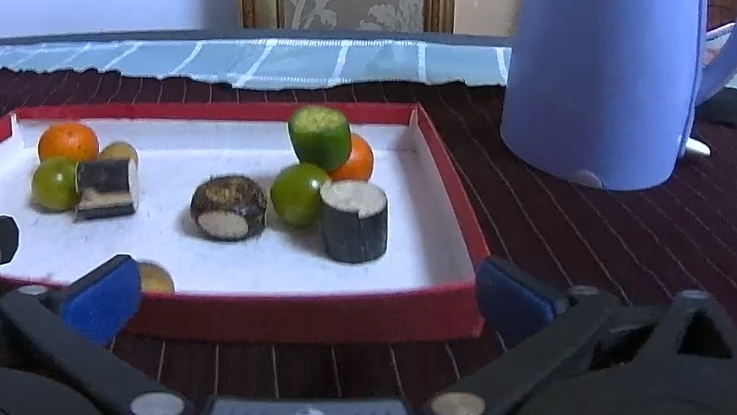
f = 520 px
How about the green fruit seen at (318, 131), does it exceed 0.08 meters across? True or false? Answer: False
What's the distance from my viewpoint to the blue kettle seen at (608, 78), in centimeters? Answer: ~28.7 centimeters
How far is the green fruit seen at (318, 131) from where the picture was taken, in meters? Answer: ~0.268 meters
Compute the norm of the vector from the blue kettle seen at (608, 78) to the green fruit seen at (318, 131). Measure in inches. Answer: ~7.5 inches
